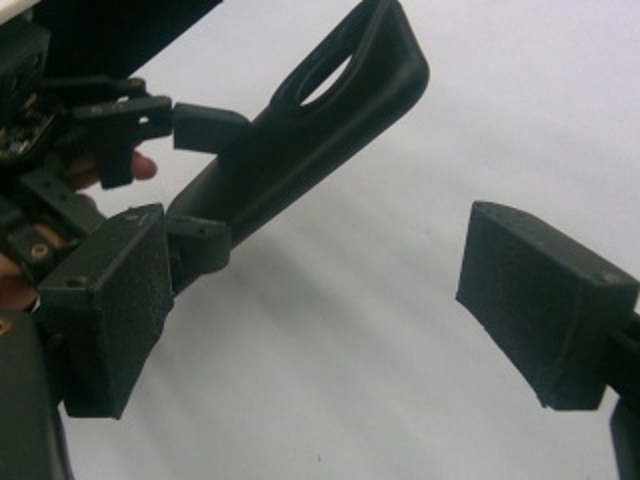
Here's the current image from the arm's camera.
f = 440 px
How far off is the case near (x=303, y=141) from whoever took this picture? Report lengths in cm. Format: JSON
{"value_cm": 16.5}
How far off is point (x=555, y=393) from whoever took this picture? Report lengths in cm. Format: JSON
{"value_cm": 8.3}
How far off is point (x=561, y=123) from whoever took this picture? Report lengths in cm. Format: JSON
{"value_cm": 28.2}
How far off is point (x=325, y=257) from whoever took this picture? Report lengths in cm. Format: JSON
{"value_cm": 27.6}
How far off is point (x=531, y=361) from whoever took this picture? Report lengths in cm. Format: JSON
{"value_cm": 8.7}
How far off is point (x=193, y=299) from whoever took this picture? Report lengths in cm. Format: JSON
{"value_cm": 28.8}
